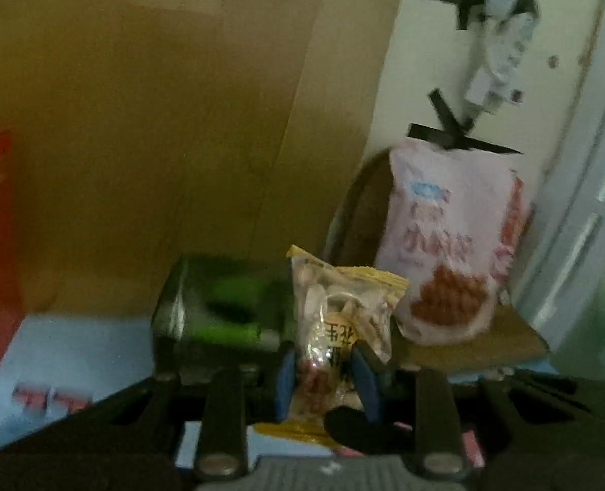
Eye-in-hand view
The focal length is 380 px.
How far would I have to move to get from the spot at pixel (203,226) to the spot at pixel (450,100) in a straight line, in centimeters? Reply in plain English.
Straight-line distance, the spot at pixel (203,226) to the spot at pixel (450,100): 32.9 cm.
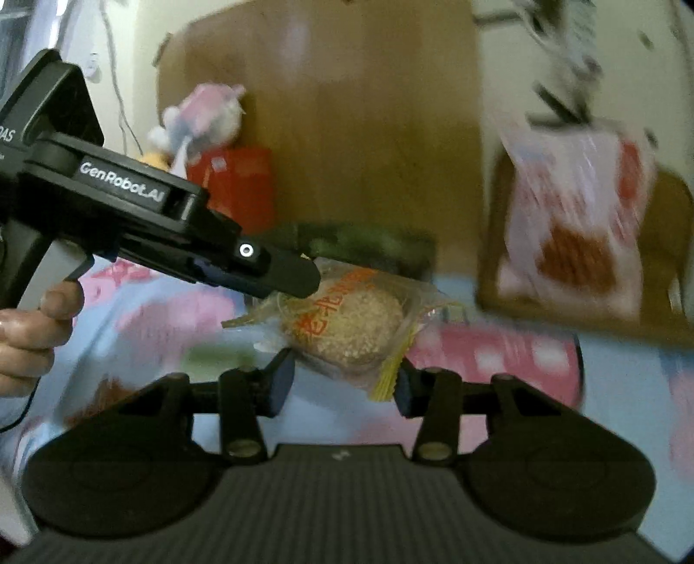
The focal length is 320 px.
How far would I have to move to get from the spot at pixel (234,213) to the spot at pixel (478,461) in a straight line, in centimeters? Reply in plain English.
Straight-line distance, the spot at pixel (234,213) to the spot at pixel (478,461): 50.9 cm.
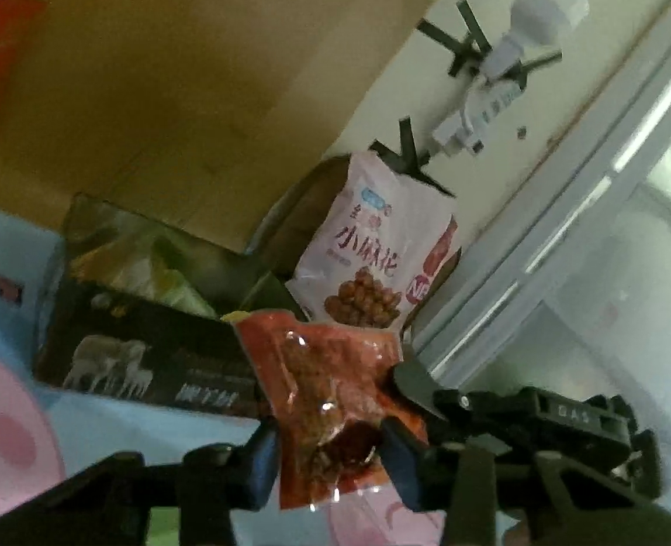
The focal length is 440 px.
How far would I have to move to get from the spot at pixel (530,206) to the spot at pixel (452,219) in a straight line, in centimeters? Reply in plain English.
Straight-line distance, the spot at pixel (530,206) to the spot at pixel (452,219): 25.7 cm.
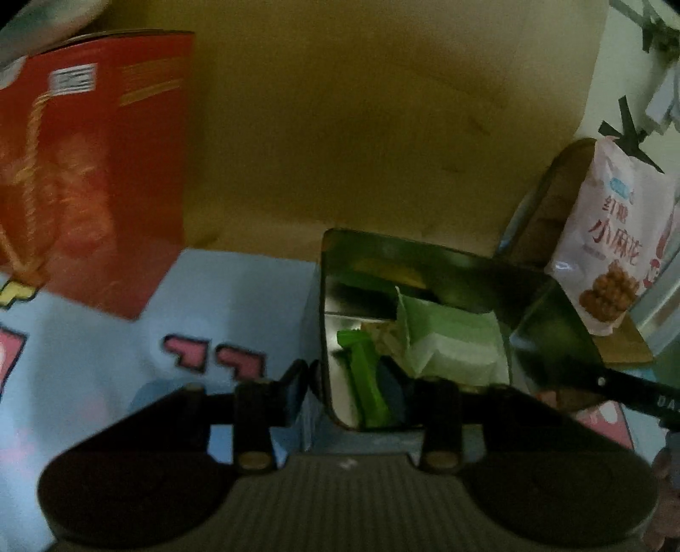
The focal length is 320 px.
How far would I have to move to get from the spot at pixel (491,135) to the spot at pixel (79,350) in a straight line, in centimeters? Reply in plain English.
Straight-line distance, the spot at pixel (491,135) to the spot at pixel (79,350): 38.4 cm.
